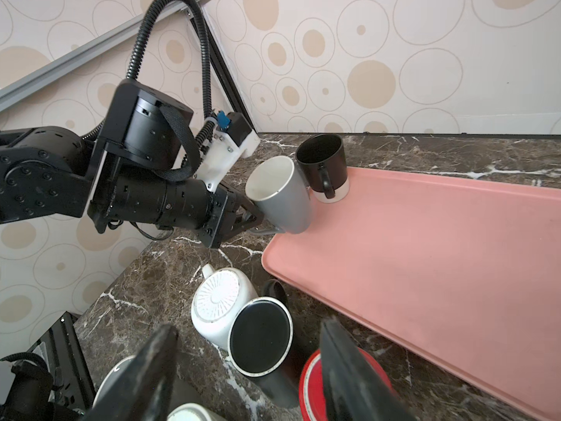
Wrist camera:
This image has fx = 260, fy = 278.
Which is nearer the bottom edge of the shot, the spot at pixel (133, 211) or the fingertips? The fingertips are closer to the bottom edge than the spot at pixel (133, 211).
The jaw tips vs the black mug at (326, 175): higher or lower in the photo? In the photo, the jaw tips appear lower than the black mug at (326, 175).
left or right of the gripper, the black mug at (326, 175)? I'd say right.
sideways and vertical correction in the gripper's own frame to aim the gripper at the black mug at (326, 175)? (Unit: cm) Move 13.0 centimeters right and 8.9 centimeters down.
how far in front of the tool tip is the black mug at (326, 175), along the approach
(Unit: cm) The black mug at (326, 175) is 33.5 centimeters ahead.
